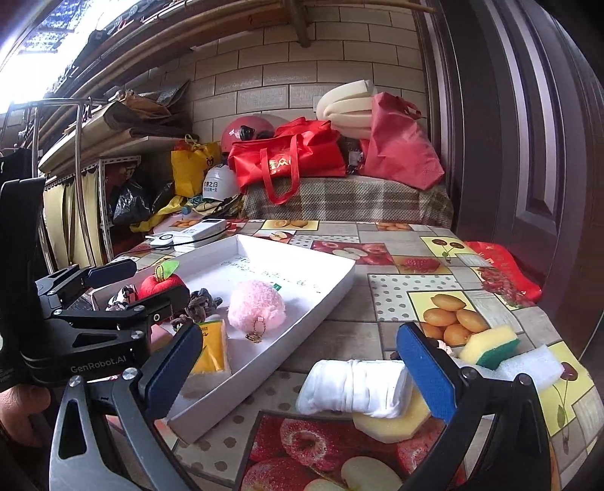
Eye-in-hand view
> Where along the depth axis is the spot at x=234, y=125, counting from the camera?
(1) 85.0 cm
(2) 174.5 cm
1
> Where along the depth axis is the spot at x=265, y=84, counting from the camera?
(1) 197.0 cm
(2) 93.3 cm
2
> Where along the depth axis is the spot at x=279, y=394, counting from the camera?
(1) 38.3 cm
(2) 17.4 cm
2
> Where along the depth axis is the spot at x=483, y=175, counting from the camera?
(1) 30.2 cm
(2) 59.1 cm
2
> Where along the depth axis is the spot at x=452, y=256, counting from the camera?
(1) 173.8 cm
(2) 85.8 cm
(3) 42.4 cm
3
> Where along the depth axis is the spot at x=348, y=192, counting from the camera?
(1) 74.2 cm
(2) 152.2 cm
1
